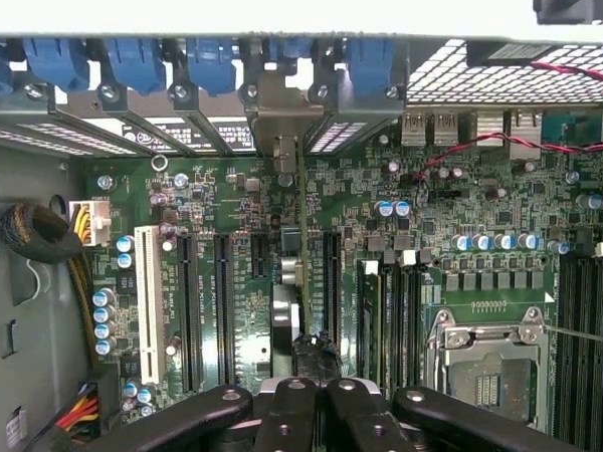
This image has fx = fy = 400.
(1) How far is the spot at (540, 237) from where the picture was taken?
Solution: Roughly 23.8 cm from the viewpoint.
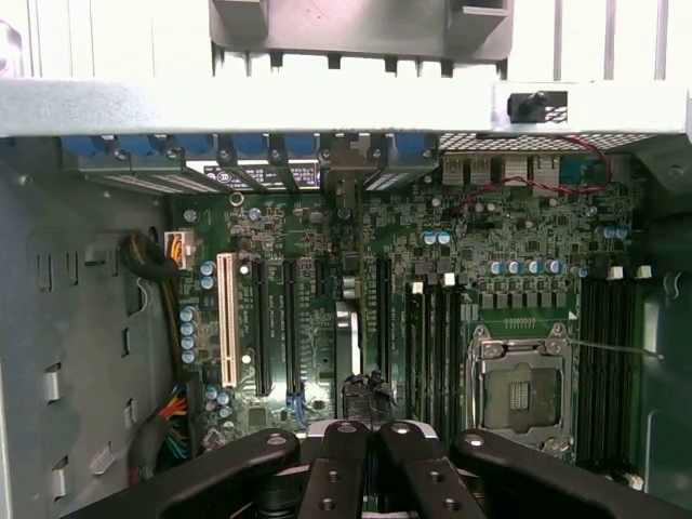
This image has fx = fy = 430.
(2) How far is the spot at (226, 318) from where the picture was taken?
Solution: Roughly 27.2 cm from the viewpoint.
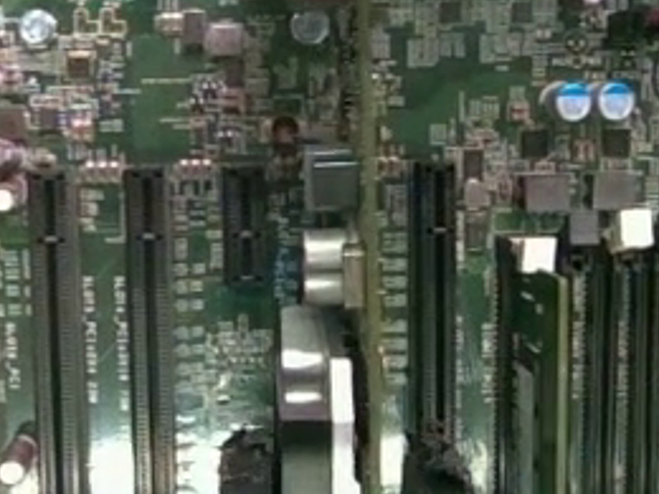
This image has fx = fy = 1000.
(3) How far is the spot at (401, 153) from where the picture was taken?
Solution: Roughly 21.9 cm from the viewpoint.
